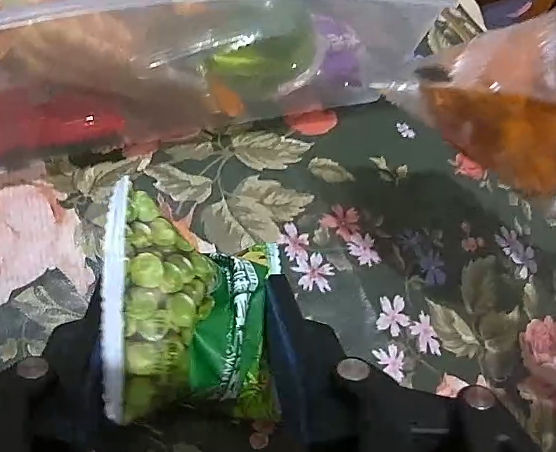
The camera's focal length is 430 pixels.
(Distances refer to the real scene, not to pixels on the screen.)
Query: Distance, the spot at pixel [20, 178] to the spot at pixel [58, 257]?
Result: 3.5 centimeters
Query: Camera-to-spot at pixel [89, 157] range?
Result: 14.4 centimeters
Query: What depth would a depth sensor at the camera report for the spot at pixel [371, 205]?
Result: 17.1 centimeters
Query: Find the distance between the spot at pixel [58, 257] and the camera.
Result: 12.3 centimeters
